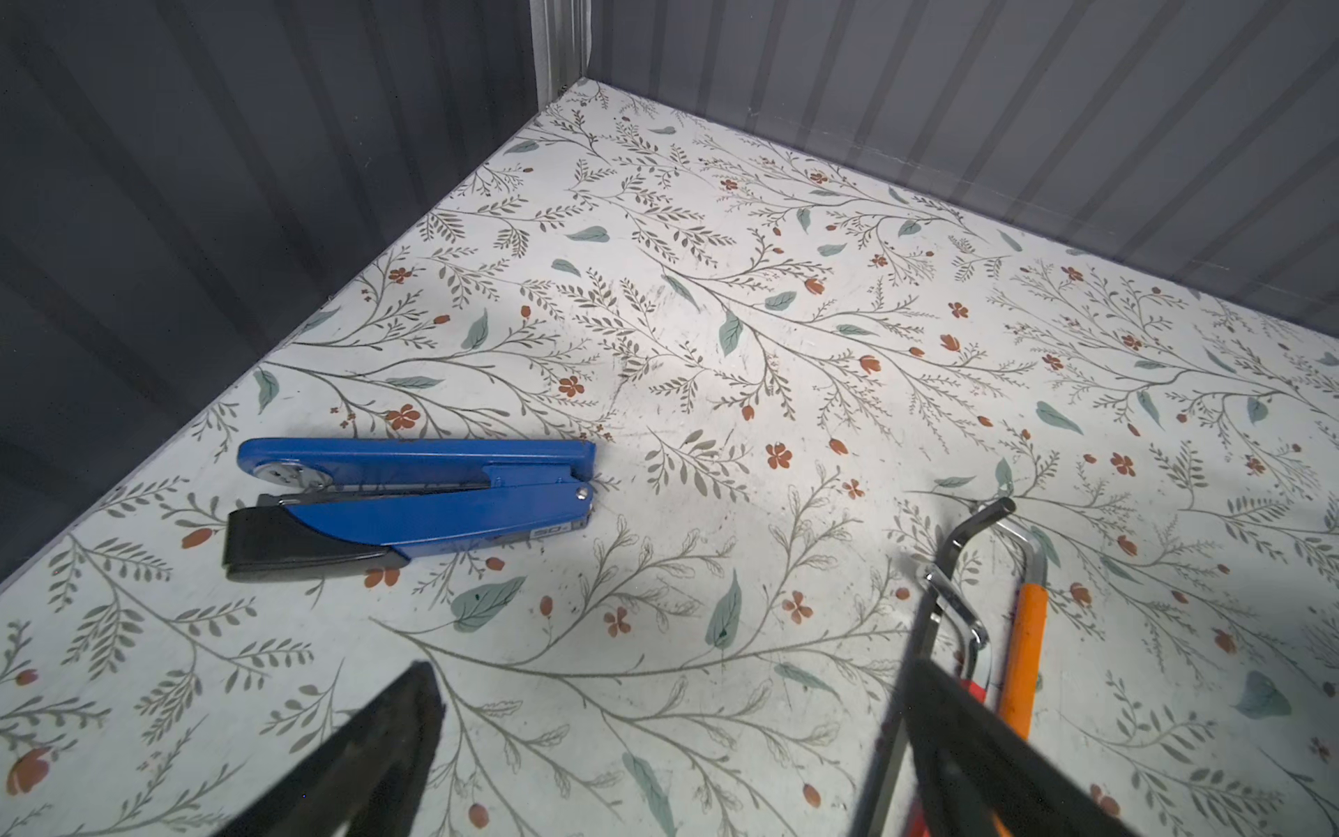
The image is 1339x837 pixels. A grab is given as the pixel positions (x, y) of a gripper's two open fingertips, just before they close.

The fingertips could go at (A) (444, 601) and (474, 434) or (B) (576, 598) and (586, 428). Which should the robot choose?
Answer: A

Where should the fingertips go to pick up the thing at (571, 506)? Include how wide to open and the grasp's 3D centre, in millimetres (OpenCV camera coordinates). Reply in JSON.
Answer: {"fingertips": [[431, 610], [457, 430]], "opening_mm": 85, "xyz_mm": [-107, 41, 223]}

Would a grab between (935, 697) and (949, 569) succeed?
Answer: Yes

